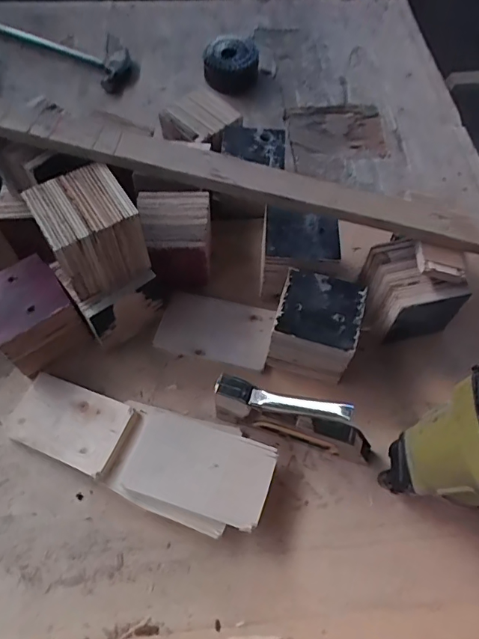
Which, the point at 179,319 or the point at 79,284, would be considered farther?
the point at 179,319

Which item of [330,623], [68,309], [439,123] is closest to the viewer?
[330,623]

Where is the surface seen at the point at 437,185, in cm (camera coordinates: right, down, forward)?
(32.1, -21.7, 75.5)

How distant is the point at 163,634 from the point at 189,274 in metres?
0.382

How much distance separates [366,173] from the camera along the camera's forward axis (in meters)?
0.744

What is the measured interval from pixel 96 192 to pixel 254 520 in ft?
1.183

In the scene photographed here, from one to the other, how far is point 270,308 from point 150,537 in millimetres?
301

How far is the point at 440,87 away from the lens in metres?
0.882

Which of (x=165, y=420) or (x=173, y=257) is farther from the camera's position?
(x=173, y=257)

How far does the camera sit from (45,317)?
51.3cm

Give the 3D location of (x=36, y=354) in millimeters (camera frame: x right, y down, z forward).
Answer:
(-230, 39, 526)

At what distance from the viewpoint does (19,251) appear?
604 millimetres

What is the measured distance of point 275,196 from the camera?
1.639ft

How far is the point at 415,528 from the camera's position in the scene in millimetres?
488

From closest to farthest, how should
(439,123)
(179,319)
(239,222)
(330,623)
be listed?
(330,623) → (179,319) → (239,222) → (439,123)

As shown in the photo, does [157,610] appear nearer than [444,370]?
Yes

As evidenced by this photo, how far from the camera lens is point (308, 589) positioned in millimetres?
460

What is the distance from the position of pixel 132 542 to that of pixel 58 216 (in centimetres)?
33.7

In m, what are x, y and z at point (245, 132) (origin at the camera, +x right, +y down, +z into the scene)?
(0.009, -0.263, 0.653)

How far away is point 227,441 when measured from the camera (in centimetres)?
48.5

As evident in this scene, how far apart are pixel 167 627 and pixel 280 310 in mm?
330

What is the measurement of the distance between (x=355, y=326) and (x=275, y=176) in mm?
186

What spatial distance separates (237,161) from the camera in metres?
0.505
